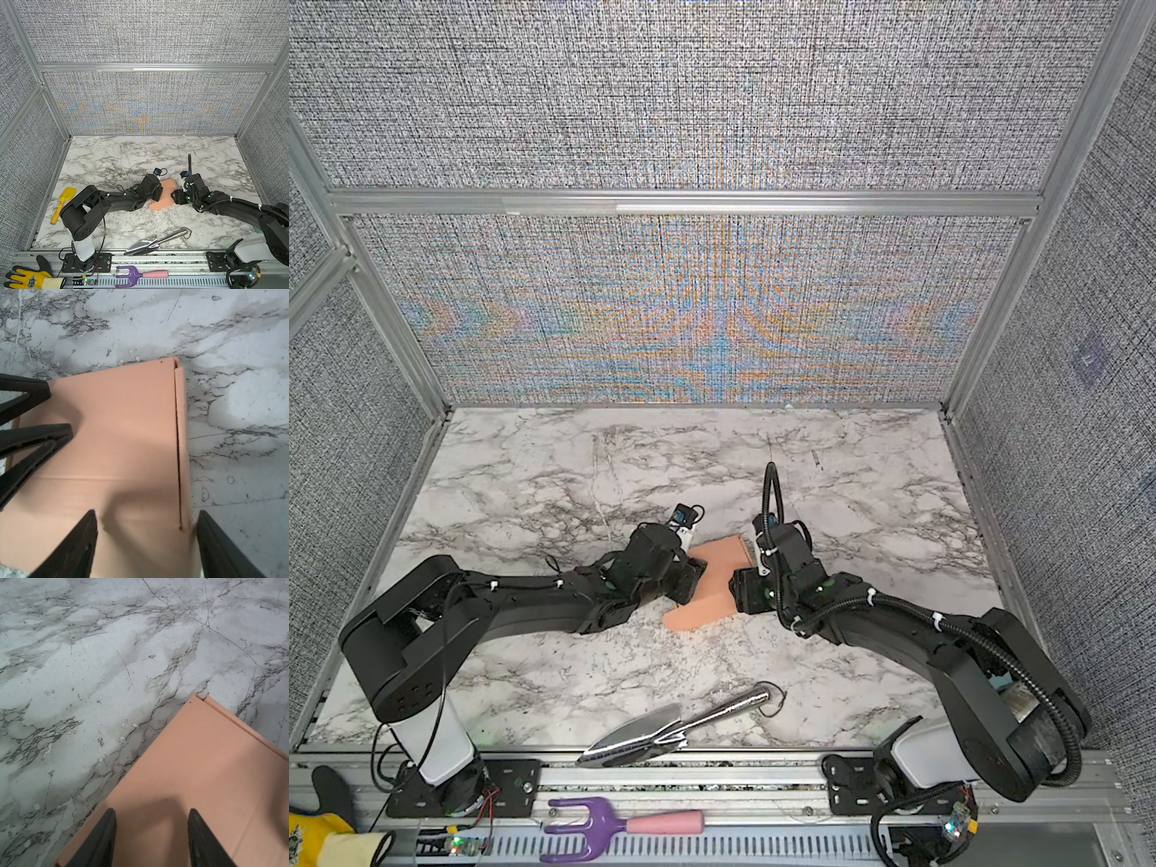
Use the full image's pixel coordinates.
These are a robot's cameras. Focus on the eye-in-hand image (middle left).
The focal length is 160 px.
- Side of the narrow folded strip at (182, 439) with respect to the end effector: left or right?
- right
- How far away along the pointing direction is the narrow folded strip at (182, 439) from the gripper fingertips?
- approx. 2.2 cm
